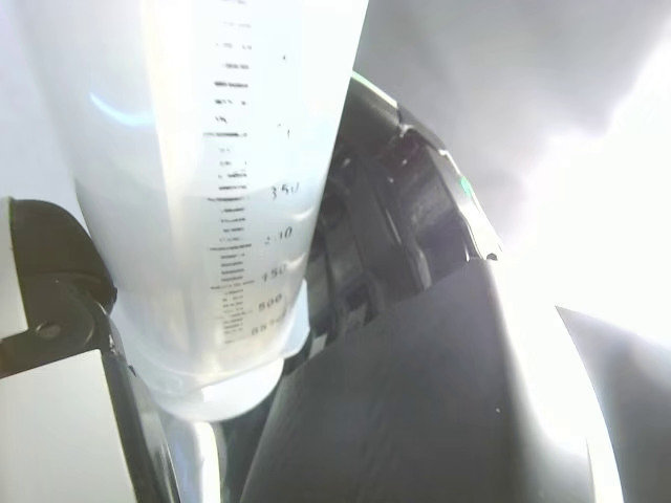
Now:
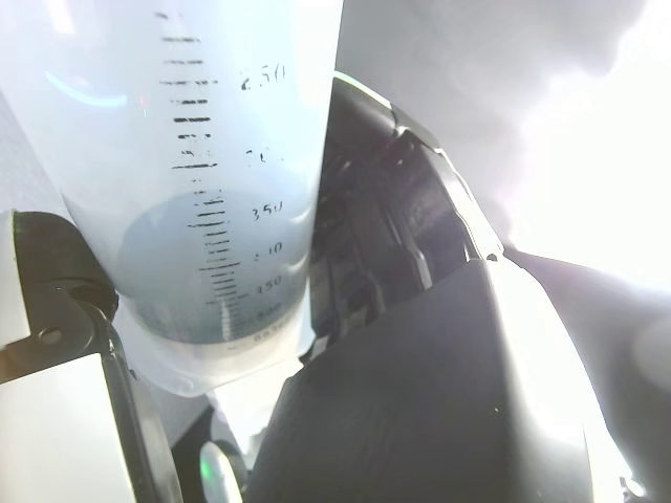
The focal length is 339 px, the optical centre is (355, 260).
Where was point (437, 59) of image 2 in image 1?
[447, 111]
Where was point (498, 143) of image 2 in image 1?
[500, 190]
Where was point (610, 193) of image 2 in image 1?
[603, 244]
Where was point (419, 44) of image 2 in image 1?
[431, 96]
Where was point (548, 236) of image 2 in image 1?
[544, 280]
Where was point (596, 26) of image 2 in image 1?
[594, 93]
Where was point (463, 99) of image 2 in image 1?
[469, 148]
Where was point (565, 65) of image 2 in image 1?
[565, 125]
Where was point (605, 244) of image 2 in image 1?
[598, 292]
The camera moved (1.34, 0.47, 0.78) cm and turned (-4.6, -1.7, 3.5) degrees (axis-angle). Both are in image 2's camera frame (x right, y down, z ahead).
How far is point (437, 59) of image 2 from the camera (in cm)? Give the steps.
In image 1: (447, 111)
Lens distortion: small
Without the rotation = (447, 111) rotated by (4.6, 1.7, -3.5) degrees = (451, 70)
Shift in x = 451 - 437 = 14 px
Pixels from centre = 451 - 355 = 96 px
Depth = (focal length · move right - pixels from centre · move ahead) / shift = (339 · 1.34 - 96 · 0.78) / 14 = (454.26 - 74.88) / 14 = 379.38 / 14 = 27.1 cm
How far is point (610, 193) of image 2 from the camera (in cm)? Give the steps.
In image 1: (603, 244)
Lens distortion: small
Without the rotation = (603, 244) rotated by (4.6, 1.7, -3.5) degrees = (619, 200)
Shift in x = 619 - 610 = 9 px, too small to triangulate
Depth ≈ 29.9 cm
